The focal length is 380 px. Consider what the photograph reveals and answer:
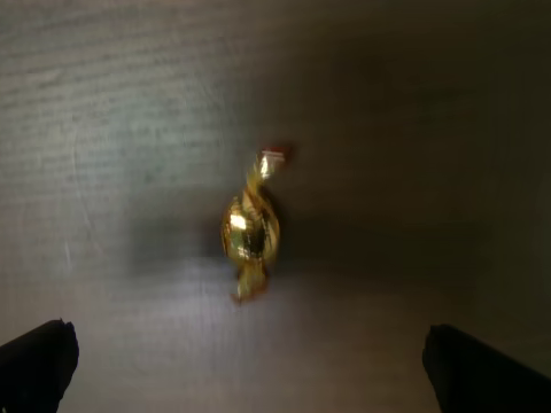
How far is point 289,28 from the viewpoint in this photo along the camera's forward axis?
0.419 feet

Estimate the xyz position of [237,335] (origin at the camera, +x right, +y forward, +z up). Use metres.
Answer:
(-0.016, 0.152, -0.053)

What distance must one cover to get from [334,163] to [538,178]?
7.8cm

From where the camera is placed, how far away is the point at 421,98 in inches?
5.38

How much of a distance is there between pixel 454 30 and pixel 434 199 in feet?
0.19

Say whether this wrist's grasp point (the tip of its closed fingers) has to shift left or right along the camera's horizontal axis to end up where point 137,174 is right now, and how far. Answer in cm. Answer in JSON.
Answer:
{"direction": "left", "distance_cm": 4.5}

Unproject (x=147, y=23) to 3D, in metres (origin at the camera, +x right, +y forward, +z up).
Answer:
(-0.043, 0.123, 0.061)

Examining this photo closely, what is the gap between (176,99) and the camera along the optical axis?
0.424 ft

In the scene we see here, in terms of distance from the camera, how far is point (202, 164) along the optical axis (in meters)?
0.14

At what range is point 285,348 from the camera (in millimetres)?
155

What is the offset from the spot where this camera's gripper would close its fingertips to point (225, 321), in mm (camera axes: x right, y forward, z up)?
(-15, 52, -15)

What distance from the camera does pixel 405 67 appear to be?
0.439 ft

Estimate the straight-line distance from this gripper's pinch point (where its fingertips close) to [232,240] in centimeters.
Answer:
3.9

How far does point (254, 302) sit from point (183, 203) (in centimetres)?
4.8

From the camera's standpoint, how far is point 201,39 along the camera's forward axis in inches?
4.95

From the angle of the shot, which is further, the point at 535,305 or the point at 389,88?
the point at 535,305

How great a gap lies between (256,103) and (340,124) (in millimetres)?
31

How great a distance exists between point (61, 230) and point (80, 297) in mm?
28

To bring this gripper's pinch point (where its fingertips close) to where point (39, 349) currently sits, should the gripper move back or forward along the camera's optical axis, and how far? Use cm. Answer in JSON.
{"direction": "back", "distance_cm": 2.1}

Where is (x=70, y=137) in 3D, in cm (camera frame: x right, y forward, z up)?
(-7.3, 12.9, 2.5)

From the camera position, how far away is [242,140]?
0.442 ft

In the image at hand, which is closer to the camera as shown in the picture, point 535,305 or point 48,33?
point 48,33

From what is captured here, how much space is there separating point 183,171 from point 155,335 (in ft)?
0.23

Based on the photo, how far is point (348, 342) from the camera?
0.16 meters
